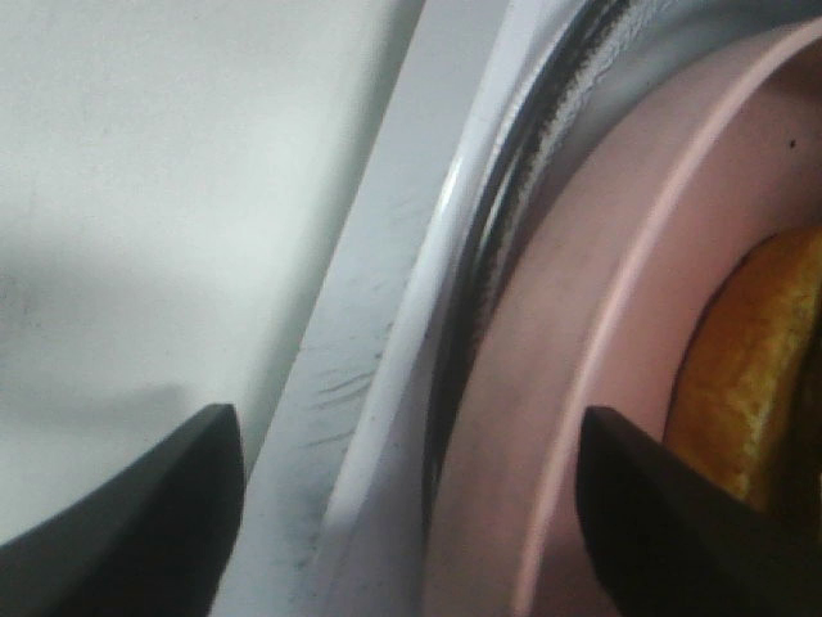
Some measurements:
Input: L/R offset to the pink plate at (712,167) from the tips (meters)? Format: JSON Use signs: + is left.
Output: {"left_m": -0.077}
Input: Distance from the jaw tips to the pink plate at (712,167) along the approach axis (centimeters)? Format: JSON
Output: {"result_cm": 5.9}
